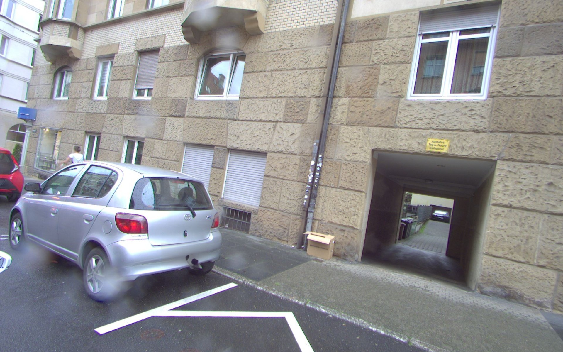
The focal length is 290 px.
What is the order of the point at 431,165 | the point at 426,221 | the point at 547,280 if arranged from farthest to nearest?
the point at 426,221
the point at 431,165
the point at 547,280

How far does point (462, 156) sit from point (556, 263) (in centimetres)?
213

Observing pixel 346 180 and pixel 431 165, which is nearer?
pixel 346 180

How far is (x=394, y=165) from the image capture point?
8.27 metres

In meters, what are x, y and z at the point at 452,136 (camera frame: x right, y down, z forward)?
(3.18, -0.85, 5.43)

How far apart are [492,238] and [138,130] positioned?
10793 millimetres

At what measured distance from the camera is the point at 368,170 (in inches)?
244

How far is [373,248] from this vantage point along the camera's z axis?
10.3 meters

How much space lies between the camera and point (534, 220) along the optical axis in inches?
187

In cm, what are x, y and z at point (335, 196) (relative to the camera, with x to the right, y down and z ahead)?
(117, 28, 649)

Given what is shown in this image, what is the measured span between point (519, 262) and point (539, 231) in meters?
0.59

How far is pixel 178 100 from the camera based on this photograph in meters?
9.54

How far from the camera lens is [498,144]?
5.09 m

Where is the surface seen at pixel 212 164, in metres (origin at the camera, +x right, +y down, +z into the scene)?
(-2.10, -0.56, 8.62)

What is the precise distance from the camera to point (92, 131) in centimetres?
1215

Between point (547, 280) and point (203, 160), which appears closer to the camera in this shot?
point (547, 280)

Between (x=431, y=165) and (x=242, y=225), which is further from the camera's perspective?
(x=242, y=225)

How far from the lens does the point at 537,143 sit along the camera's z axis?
4.82 m

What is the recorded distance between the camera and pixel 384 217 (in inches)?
443

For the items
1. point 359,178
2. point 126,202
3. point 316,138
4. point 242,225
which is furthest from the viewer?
point 242,225

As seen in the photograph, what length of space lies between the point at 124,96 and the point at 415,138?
1047 cm

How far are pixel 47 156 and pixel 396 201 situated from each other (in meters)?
17.7

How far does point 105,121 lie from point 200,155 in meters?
5.58
